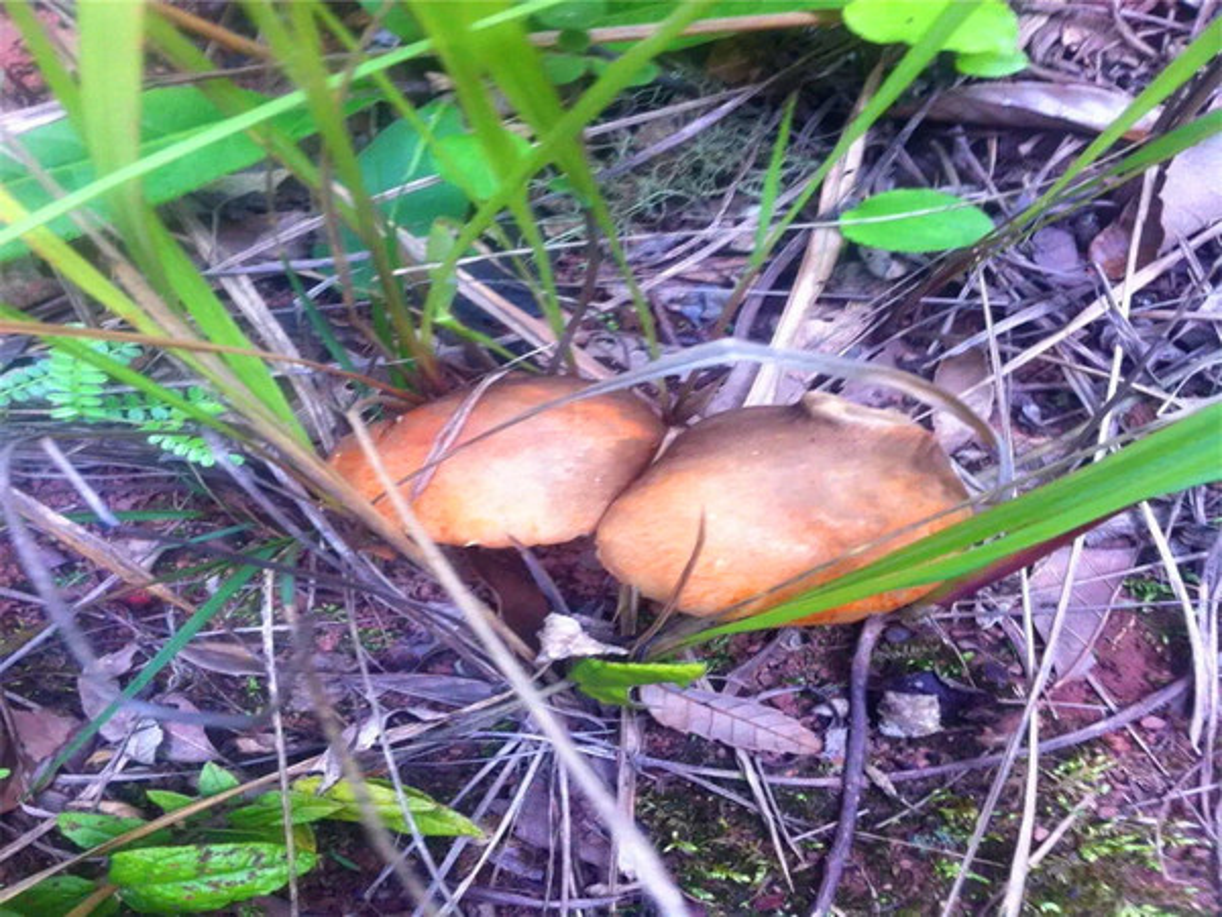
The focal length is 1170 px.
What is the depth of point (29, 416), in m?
0.28
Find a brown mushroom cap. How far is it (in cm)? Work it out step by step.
Position in the image: (781, 508)
Endpoints: (601, 545), (952, 471)
Apparent span = √((952 − 601)² + (545 − 471)²) = 359 px
Real span ≈ 6.9 cm
Distance from the camera = focal length × real span ÷ apparent span = 1170 × 6.9 ÷ 359 = 22.5 cm
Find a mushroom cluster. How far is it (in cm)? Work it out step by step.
Position in the image: (675, 506)
Endpoints: (332, 457), (968, 512)
Apparent span = √((968 − 332)² + (512 − 457)²) = 638 px
Real span ≈ 12.4 cm
Distance from the camera = focal length × real span ÷ apparent span = 1170 × 12.4 ÷ 638 = 22.7 cm
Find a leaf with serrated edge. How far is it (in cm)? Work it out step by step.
Position in the image: (392, 810)
Endpoints: (294, 783), (481, 832)
Apparent span = √((481 − 294)² + (832 − 783)²) = 193 px
Real span ≈ 4.0 cm
Distance from the camera = focal length × real span ÷ apparent span = 1170 × 4.0 ÷ 193 = 24.2 cm
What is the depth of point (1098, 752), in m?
0.25
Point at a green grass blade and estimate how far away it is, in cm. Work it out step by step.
Position in the image: (159, 659)
Endpoints: (41, 779), (269, 549)
Apparent span = √((269 − 41)² + (779 − 549)²) = 324 px
Real span ≈ 6.9 cm
Distance from the camera = focal length × real span ÷ apparent span = 1170 × 6.9 ÷ 324 = 24.9 cm
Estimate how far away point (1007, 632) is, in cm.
26.2
